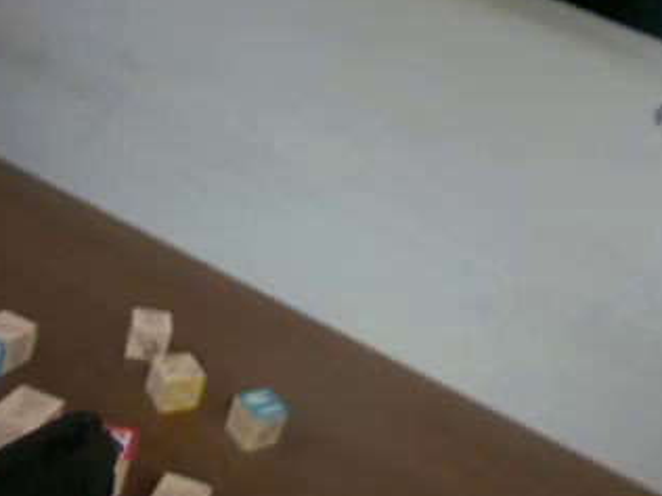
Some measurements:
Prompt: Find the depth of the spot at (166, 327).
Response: approximately 59.0 cm

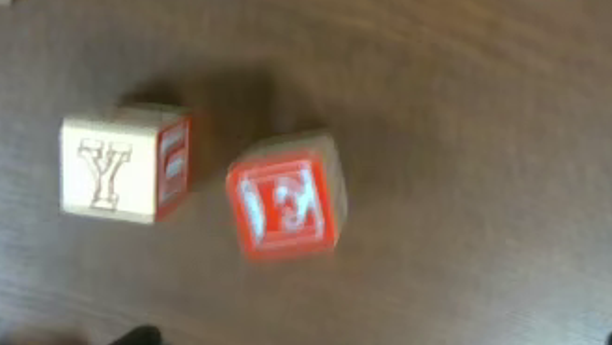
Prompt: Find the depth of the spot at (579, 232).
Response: approximately 20.3 cm

